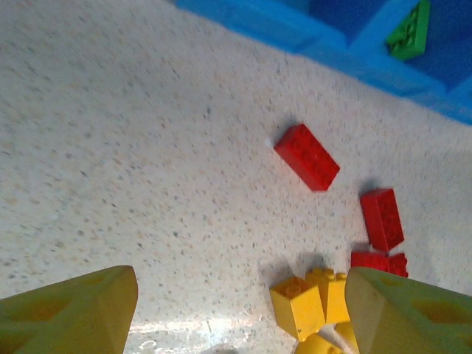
**Question:** Cropping in from just one edge, from which edge, bottom or top, would the red lego near 299,147 survive longer than the green brick near 407,40?
[A] bottom [B] top
**Answer:** [B]

**Question:** If you cut out the red lego near 299,147 and the green brick near 407,40 and pasted them in a row keeping their left-to-right order, which would be leftmost, the red lego near 299,147 or the green brick near 407,40?
[A] the red lego [B] the green brick
**Answer:** [A]

**Question:** Suppose the image is rotated so its right edge becomes the top edge. Would the red lego near 299,147 be above or below the green brick near 407,40?
[A] below [B] above
**Answer:** [A]

